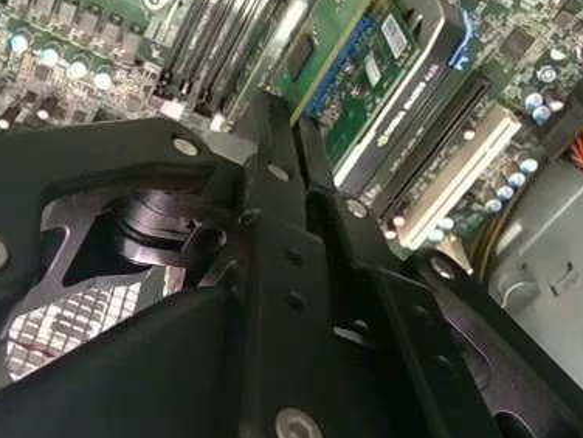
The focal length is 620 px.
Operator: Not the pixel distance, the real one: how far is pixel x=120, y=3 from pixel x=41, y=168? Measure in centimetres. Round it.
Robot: 20 cm
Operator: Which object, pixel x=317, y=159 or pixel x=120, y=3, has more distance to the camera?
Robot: pixel x=120, y=3
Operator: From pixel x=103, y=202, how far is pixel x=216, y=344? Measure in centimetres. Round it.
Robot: 3 cm
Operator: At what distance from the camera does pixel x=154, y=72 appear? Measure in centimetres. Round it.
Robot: 28 cm
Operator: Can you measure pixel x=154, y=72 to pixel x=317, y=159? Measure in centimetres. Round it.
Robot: 16 cm
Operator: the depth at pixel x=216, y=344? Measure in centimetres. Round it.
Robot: 8 cm
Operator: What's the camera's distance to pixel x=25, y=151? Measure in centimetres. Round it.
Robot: 9 cm
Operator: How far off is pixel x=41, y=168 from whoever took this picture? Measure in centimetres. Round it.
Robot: 9 cm
